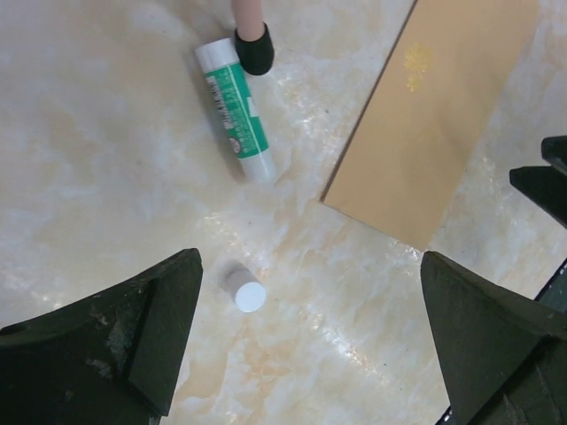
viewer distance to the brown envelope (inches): 11
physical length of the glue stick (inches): 3
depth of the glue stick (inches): 7
